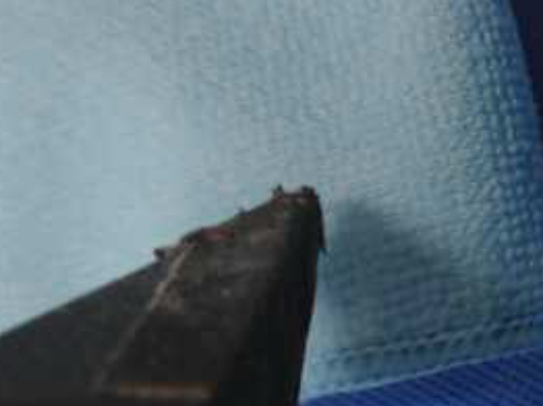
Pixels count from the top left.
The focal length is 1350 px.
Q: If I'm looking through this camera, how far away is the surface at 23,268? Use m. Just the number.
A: 0.189
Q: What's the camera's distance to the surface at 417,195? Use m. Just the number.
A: 0.178
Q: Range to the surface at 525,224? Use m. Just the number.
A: 0.177
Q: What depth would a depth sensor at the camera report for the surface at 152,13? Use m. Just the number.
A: 0.187
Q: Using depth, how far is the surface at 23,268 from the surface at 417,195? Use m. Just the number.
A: 0.056
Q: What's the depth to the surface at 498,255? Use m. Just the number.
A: 0.176
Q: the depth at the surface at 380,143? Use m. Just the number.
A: 0.179
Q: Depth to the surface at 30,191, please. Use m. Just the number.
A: 0.189
